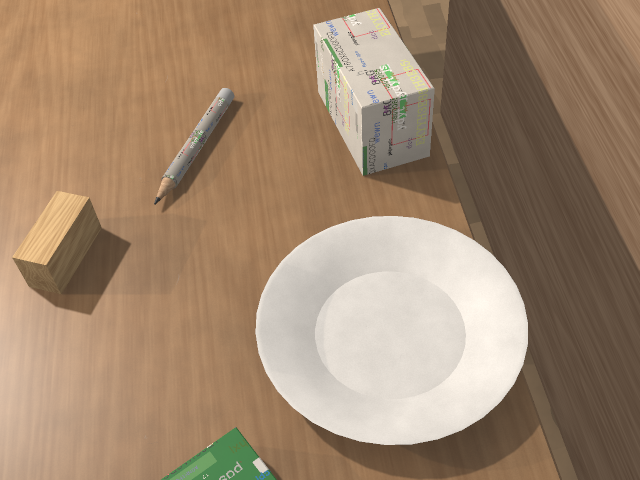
Prompt: I want to know how far the box near [374, 90] is from the marker near [194, 143]. Measure in centimetres. Just the number.
Response: 16.8

Prompt: I want to know how far the plate near [391, 330] is from the camera. Measure in centimetres. Just the number.
Response: 57.8

Prompt: Quick sanity check: the block near [57, 242] more than 40 centimeters out from the camera?
Response: yes

Prompt: Which is the more faraway one, the marker near [194, 143] or point [434, 372]?
Response: marker near [194, 143]

Prompt: I'm trying to figure out if point [86, 31] or the box near [374, 90] is closer to the camera. Which?
Response: box near [374, 90]

Prompt: Please report the distance between the lens and point [525, 289]. Measure in centimetres. Just the number.
Response: 144.5

